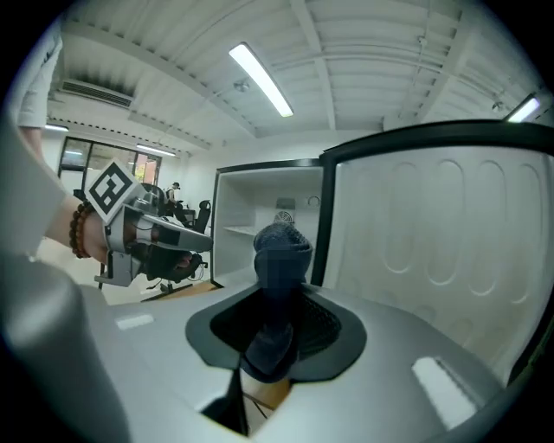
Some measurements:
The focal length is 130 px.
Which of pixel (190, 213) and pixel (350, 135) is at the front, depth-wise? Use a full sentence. Looking at pixel (190, 213) and pixel (350, 135), what sits nearer the lens is pixel (350, 135).
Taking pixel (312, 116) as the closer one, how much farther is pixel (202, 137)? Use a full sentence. Pixel (202, 137) is more remote from the camera than pixel (312, 116) by 3.3 ft.
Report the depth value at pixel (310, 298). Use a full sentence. The camera sees pixel (310, 298) at a depth of 0.3 ft.
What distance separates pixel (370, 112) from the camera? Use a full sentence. Seen from the camera, pixel (370, 112) lies at a depth of 5.1 ft.
